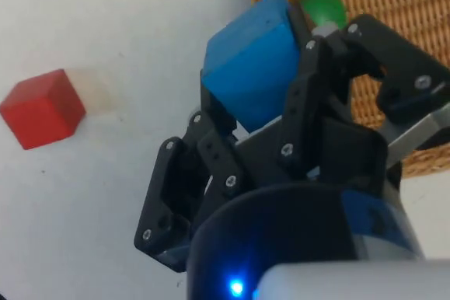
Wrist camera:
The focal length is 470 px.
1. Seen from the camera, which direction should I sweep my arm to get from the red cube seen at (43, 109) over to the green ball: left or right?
right
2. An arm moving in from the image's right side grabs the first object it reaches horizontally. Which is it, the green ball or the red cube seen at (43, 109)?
the green ball
